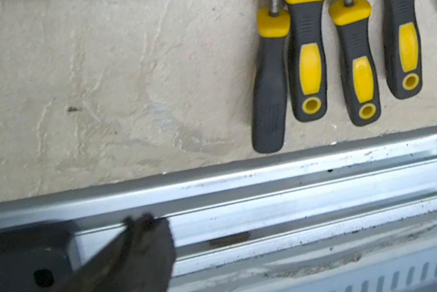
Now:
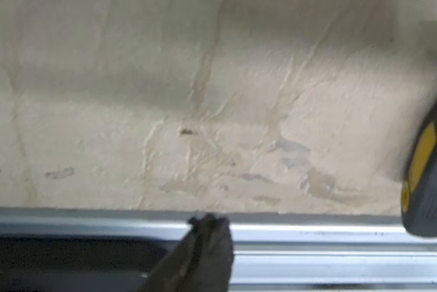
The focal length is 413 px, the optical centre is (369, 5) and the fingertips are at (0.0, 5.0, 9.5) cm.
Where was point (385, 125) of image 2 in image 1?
[228, 77]
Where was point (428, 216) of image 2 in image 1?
[265, 131]
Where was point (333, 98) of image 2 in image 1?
[183, 61]
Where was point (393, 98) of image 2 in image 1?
[227, 54]
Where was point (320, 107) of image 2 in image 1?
[175, 70]
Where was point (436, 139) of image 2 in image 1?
[256, 71]
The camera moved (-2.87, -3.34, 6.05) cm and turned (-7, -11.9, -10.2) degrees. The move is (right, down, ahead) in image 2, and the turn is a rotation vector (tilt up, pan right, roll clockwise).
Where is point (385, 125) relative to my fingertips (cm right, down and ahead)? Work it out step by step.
Same point in image 1: (228, 77)
Lens distortion: small
With the camera's turn undone = (228, 77) rotated by (7, 11.9, 10.2) degrees = (314, 7)
Shift in y = 7 - 125 = -118 px
Pixels from centre = 7 - 5 = 2 px
Depth = (focal length × move down - pixels from centre × move ahead) / shift = (413 × (-3.34) - 2 × 6.05) / (-118) = (-1379.42 - 12.1) / (-118) = -1391.52 / (-118) = 11.8 cm
Right of the camera ≈ 0.5 cm
Down from the camera ≈ 3.2 cm
From the fingertips = (right, down, depth) - fingertips = (0.5, 3.2, 11.8) - (0.0, 5.0, 9.5) = (0.5, -1.8, 2.3) cm
Between the fingers? no
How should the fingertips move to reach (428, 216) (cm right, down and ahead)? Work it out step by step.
Same point in image 1: (265, 131)
Lens distortion: small
With the camera's turn undone = (265, 131) rotated by (7, 11.9, 10.2) degrees = (339, 63)
Shift in y = 63 - 216 = -153 px
Pixels from centre = 63 - 5 = 58 px
Depth = (focal length × move down - pixels from centre × move ahead) / shift = (413 × (-3.34) - 58 × 6.05) / (-153) = (-1379.42 - 350.9) / (-153) = -1730.32 / (-153) = 11.3 cm
Right of the camera ≈ 1.6 cm
Down from the camera ≈ 5.4 cm
From the fingertips = (right, down, depth) - fingertips = (1.6, 5.4, 11.3) - (0.0, 5.0, 9.5) = (1.6, 0.4, 1.8) cm
Between the fingers? maybe
